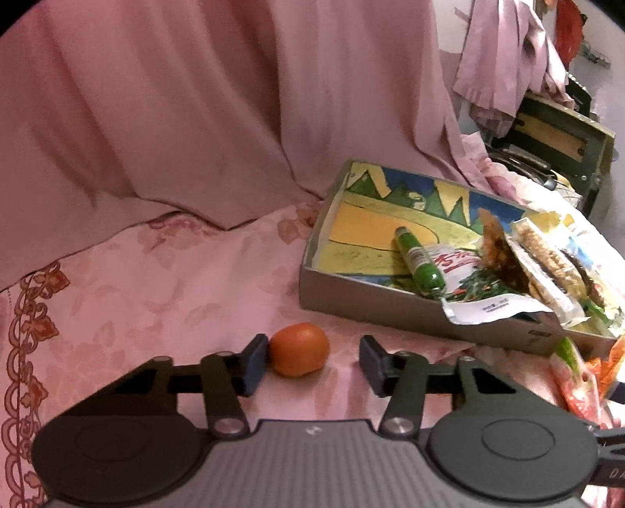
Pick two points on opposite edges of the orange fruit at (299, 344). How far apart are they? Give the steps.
Real span ≈ 3.0 cm
Edges: (299, 323), (299, 378)
Span in the image = 378 - 323 = 55 px
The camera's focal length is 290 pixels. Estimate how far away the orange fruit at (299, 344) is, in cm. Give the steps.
Depth = focal length · real span / span in the image = 290 · 3.0 / 55 = 15.8 cm
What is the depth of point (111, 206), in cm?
24.8
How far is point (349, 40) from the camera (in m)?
0.333
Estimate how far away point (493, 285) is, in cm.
16.0
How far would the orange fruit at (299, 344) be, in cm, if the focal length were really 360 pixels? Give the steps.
Depth = focal length · real span / span in the image = 360 · 3.0 / 55 = 19.6 cm
